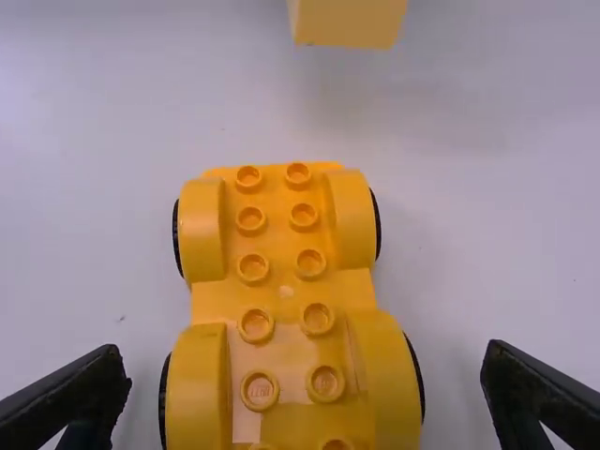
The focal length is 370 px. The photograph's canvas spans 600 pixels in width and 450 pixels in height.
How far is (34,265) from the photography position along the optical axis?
125 mm

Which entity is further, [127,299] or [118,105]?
[118,105]

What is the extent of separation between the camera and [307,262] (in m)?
0.107

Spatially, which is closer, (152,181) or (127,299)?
(127,299)

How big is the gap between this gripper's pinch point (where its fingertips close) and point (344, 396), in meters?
0.013

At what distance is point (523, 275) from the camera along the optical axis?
12.9 centimetres

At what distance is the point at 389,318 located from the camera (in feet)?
0.308

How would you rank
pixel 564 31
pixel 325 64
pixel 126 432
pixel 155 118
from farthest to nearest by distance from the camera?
pixel 564 31, pixel 325 64, pixel 155 118, pixel 126 432

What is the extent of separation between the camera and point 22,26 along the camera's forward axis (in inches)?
7.66

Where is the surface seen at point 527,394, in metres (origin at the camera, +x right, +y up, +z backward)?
(0.047, -0.034, -0.076)

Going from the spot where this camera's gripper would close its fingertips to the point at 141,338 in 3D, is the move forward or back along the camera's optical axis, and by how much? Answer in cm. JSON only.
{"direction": "forward", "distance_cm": 1.9}

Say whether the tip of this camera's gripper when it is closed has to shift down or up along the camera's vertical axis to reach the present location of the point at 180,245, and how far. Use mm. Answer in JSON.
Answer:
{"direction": "up", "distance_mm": 31}

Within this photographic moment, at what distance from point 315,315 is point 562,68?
19.4 centimetres

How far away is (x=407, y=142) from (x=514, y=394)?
4.28 inches

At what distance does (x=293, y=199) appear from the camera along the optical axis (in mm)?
118

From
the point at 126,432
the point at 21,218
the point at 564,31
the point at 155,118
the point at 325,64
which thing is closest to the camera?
the point at 126,432

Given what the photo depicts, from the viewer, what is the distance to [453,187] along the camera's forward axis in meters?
0.148

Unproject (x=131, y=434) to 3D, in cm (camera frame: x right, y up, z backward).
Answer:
(-4.7, -5.7, -10.0)

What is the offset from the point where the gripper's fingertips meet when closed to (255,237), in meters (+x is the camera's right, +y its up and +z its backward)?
(-0.014, 0.032, -0.015)

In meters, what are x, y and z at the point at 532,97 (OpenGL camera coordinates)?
(0.113, 0.065, -0.178)

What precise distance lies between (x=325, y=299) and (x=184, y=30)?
0.568 feet

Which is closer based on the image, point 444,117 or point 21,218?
point 21,218

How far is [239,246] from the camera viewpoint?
4.27 inches

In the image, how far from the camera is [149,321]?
0.383 ft

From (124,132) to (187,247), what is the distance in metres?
0.087

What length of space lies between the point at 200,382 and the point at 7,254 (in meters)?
0.096
